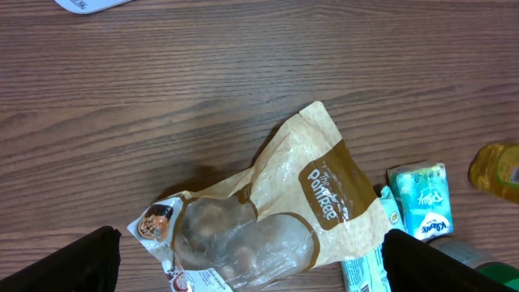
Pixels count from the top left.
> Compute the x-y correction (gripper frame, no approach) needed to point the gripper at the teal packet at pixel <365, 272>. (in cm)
11.0 cm right, 16.0 cm down.
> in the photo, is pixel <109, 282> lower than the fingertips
Yes.
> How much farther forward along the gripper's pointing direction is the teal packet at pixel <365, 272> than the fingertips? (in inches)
Approx. 4.7 in.
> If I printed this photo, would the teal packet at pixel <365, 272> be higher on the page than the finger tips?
No.
